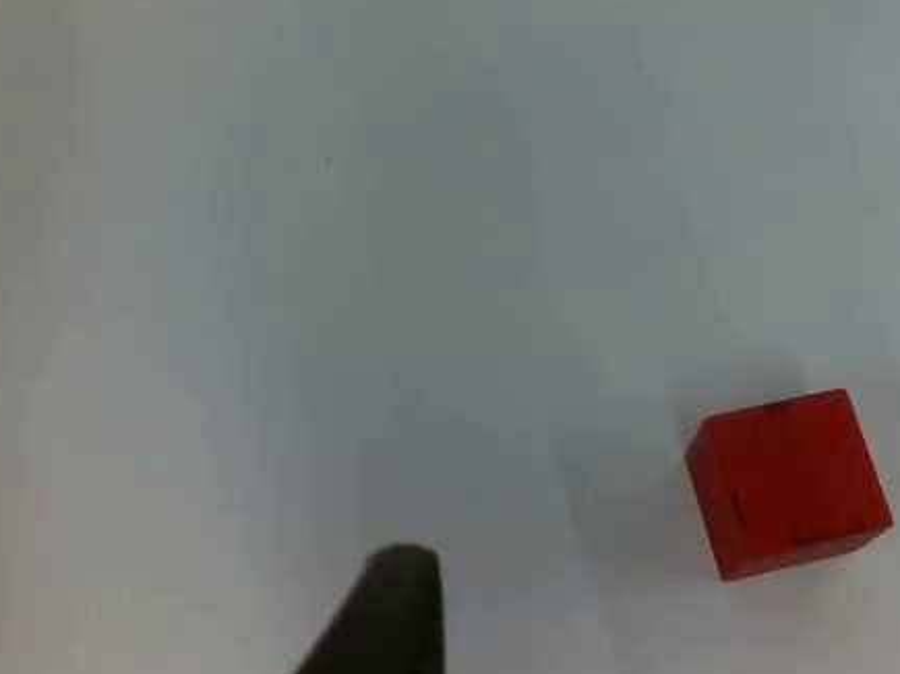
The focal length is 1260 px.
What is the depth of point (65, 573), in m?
0.454
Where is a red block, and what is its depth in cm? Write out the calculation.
Position in the image: (789, 484)
Edges: (700, 507), (871, 457)
Span in the image = √((871 - 700)² + (507 - 457)²) = 178 px
Actual span ≈ 6.2 cm
Distance = focal length × actual span / span in the image = 1260 × 6.2 / 178 = 43.9 cm
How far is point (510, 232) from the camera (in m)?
0.504
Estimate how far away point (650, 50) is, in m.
0.537
